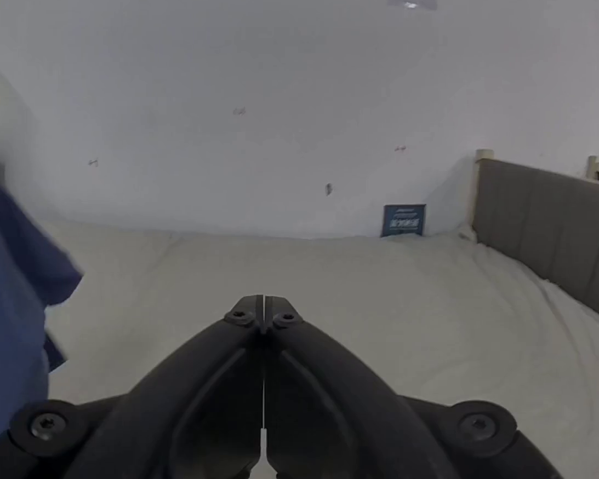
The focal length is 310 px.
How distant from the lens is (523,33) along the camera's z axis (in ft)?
3.110

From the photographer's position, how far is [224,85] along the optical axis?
1.010 m

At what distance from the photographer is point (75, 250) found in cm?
84.5

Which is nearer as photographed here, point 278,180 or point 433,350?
point 433,350

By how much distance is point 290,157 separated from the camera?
1.113m

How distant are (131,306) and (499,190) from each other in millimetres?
1137

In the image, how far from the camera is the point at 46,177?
3.623 feet

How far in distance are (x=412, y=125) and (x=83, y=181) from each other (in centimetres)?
139.1

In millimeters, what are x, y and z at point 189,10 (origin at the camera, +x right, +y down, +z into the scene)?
(-408, -851, 895)

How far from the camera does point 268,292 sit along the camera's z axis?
2.519ft

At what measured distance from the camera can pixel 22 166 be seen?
1.080 metres

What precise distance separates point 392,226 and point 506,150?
2.024 feet

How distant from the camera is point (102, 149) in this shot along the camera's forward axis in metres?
1.072

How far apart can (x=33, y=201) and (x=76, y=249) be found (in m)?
0.663

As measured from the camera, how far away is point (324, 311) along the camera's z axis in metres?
0.702

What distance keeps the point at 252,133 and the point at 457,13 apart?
38.92 inches

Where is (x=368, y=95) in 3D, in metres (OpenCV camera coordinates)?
(0.265, -0.516, 1.044)

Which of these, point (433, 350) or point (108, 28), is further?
point (108, 28)

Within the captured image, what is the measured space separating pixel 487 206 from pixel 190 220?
112.4 cm

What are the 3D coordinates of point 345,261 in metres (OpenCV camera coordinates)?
(0.139, 0.070, 0.949)

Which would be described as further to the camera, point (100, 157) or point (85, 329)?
point (100, 157)
